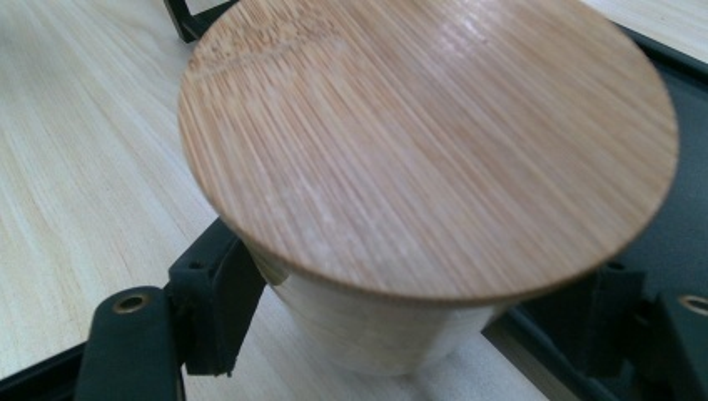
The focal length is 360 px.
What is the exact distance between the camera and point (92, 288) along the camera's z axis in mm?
145

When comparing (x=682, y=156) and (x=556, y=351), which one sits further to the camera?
(x=682, y=156)

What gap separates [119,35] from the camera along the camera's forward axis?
0.234 metres

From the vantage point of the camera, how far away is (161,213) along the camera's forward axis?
0.163 meters

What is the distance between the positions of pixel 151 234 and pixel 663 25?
0.350 m

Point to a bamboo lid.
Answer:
(426, 142)

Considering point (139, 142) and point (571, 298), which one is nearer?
point (571, 298)

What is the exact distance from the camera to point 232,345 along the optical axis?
74 millimetres

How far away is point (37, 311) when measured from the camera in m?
0.139

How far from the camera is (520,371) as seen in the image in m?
0.131

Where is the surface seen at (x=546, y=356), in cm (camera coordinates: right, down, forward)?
(6.6, 5.4, 12.4)

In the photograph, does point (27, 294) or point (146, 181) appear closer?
point (27, 294)

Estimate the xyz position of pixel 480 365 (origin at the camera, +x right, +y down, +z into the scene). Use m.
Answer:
(0.046, 0.060, 0.132)

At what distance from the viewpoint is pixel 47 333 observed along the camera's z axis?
134 mm

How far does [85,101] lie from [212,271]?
0.196 metres

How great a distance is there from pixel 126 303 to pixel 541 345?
0.126 m

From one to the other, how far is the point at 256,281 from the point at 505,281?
60mm

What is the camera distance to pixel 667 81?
206 millimetres
